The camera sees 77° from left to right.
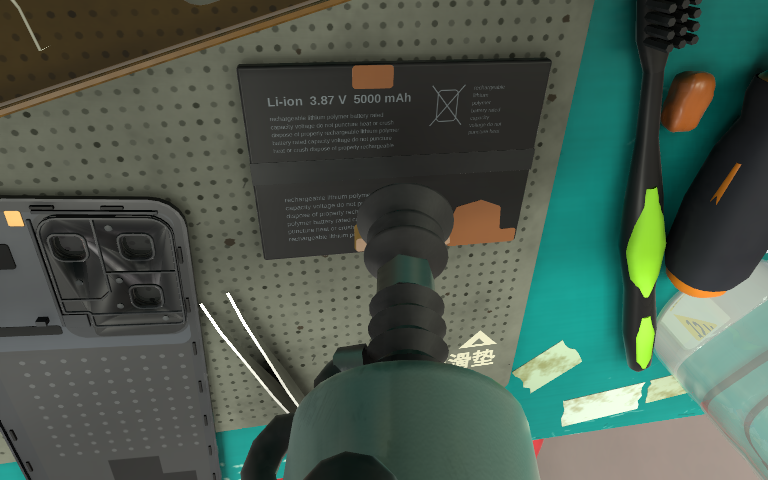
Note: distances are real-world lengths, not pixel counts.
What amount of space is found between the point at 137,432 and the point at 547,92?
0.649ft

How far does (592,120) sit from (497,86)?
0.04 metres

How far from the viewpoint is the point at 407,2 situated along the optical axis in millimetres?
124

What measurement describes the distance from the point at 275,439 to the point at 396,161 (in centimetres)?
8.5

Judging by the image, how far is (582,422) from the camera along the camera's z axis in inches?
10.02

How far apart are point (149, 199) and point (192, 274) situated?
0.094 ft

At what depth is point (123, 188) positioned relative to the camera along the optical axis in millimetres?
138

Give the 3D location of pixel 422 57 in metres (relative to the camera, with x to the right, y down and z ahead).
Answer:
(0.011, -0.050, 0.132)

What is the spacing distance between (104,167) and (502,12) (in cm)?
11.6

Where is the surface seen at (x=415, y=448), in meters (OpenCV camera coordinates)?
(0.004, 0.026, 0.061)

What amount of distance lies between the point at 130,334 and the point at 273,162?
0.08m

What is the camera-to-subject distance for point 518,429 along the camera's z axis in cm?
7.0

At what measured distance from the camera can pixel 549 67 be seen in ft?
0.45

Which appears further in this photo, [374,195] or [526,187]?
[526,187]

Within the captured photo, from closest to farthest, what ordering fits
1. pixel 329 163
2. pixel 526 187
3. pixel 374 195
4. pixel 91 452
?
pixel 374 195 → pixel 329 163 → pixel 526 187 → pixel 91 452

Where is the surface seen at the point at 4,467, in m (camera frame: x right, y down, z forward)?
(-0.155, 0.093, 0.198)

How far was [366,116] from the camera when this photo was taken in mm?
135

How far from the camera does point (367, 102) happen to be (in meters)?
0.13

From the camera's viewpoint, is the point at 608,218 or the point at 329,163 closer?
the point at 329,163

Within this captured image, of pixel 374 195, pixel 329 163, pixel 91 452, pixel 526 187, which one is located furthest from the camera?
pixel 91 452

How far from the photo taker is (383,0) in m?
0.12

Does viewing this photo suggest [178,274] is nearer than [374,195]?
No

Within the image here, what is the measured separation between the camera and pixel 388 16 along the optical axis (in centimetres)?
12.5
